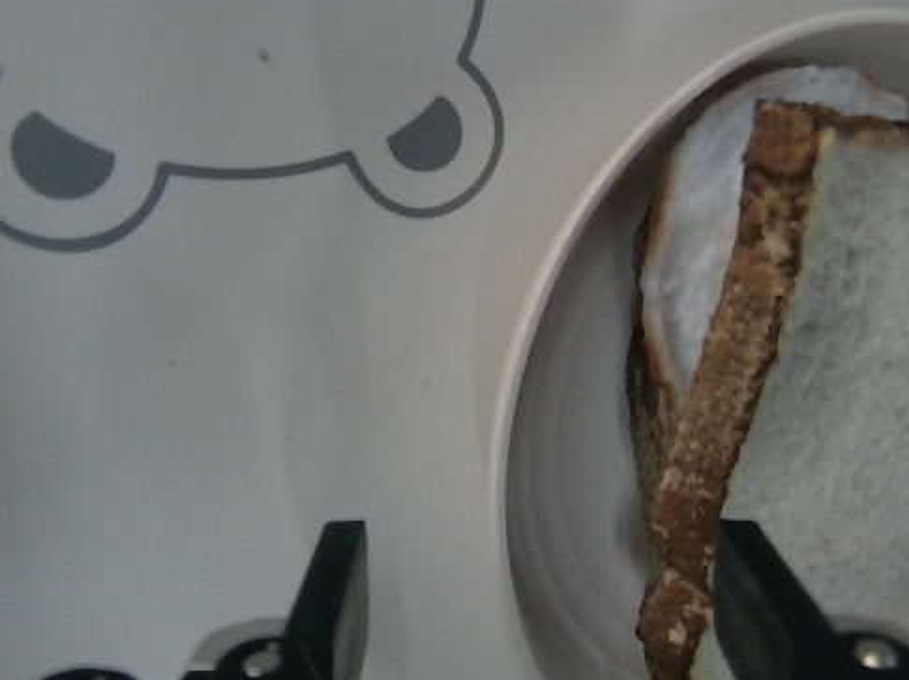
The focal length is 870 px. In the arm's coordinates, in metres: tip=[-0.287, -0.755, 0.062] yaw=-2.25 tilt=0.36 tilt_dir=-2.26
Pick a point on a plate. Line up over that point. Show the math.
Plate: pixel (570, 532)
Spot straight below the gripper: (450, 476)
Gap right in the image ≈ 0.033 m
Gap up in the image ≈ -0.021 m
Image right, in the arm's axes = (cos(yaw), sin(yaw)) = (cos(-2.25), sin(-2.25)) = (-0.628, -0.778)
Image up, in the arm's axes = (-sin(yaw), cos(yaw)) = (0.778, -0.628)
Move = gap right × image right + gap up × image up = 0.033 × (-0.628, -0.778) + (-0.021) × (0.778, -0.628) = (-0.037, -0.012) m
Target = tip + move = (-0.287, -0.755) + (-0.037, -0.012) = (-0.324, -0.767) m
Length of the move = √((-0.037)² + (-0.012)²) = 0.039 m
Lined up before the move (within 0.02 m)? 0.039 ≥ 0.02, so no
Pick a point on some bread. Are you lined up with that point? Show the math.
Bread: pixel (883, 343)
Spot straight below the gripper: (450, 476)
Gap right in the image ≈ 0.081 m
Gap up in the image ≈ 0.033 m
Image right, in the arm's axes = (cos(yaw), sin(yaw)) = (cos(-2.25), sin(-2.25)) = (-0.628, -0.778)
Image up, in the arm's axes = (-sin(yaw), cos(yaw)) = (0.778, -0.628)
Move = gap right × image right + gap up × image up = 0.081 × (-0.628, -0.778) + 0.033 × (0.778, -0.628) = (-0.025, -0.084) m
Target = tip + move = (-0.287, -0.755) + (-0.025, -0.084) = (-0.312, -0.839) m
Length of the move = √((-0.025)² + (-0.084)²) = 0.088 m
Lined up (within 0.02 m)? 0.088 ≥ 0.02, so no
